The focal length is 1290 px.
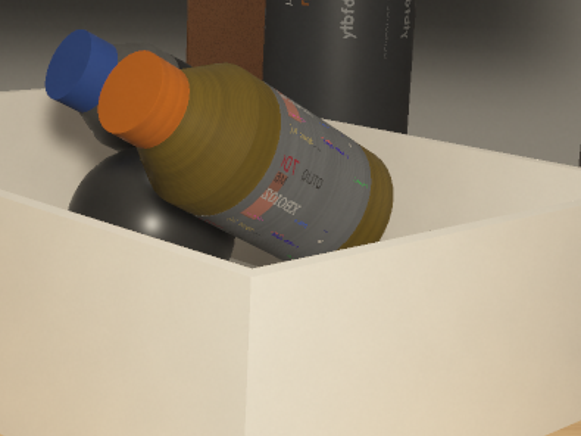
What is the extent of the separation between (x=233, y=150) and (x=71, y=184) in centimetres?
21.4

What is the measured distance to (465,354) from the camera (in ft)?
1.23

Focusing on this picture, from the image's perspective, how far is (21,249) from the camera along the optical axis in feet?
1.23

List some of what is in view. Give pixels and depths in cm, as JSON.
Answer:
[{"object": "bottle", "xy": [247, 156], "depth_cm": 43.5}]

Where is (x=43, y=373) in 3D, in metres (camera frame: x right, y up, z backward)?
(-0.072, -0.045, -0.375)

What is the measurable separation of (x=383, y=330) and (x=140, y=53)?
0.14 m

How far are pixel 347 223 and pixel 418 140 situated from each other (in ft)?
0.19

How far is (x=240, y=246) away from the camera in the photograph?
59.9cm

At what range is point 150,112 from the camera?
0.42 metres

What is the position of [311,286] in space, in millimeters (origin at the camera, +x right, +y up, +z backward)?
(5, -17, -322)

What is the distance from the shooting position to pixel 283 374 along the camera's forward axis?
0.32m

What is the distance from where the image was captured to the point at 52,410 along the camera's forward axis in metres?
0.37

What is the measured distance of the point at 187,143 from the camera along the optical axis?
1.413 feet

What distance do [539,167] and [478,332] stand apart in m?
0.12

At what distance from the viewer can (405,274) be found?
0.35m
